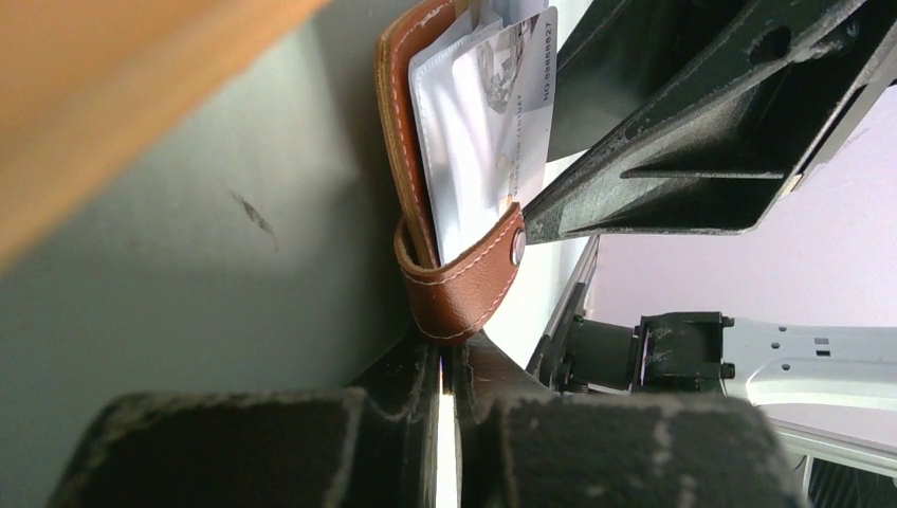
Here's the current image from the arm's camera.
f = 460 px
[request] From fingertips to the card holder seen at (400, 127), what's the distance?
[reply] It measures 7.2 centimeters.
